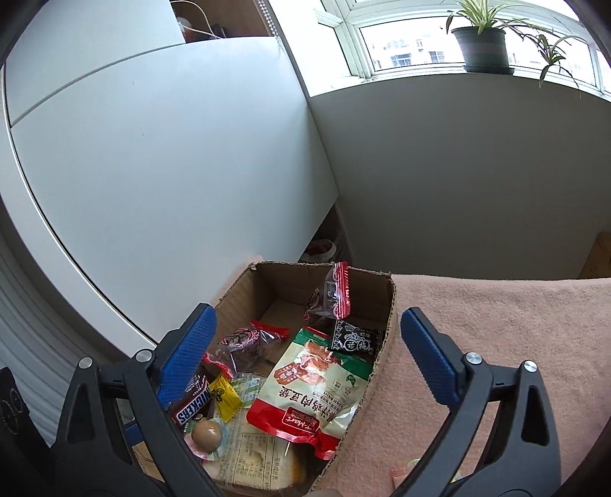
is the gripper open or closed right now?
Open
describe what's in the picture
A black gripper with blue pads is over a cardboard box of packaged snacks on a pink cloth, with a white cabinet on the left and a potted plant by the window behind.
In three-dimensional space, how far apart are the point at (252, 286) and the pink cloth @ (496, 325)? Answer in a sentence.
The actual distance between the point at (252, 286) and the pink cloth @ (496, 325) is close to 261 millimeters.
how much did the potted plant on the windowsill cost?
Can't tell from the photo
